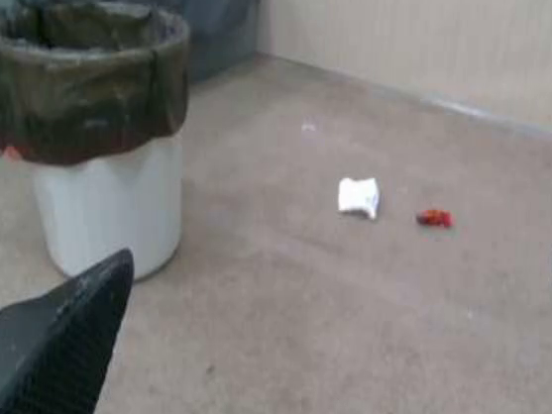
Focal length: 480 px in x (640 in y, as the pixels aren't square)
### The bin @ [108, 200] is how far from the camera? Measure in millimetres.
Approximately 634 mm.

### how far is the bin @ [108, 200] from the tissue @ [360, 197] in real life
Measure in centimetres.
Approximately 48.6 cm.

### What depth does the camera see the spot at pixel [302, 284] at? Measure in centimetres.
Approximately 72.6 cm.

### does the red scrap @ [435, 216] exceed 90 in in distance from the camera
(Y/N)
N.

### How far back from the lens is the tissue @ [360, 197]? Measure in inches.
Approximately 37.0 in.

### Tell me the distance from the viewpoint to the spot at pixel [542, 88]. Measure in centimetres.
Approximately 136.5 cm.

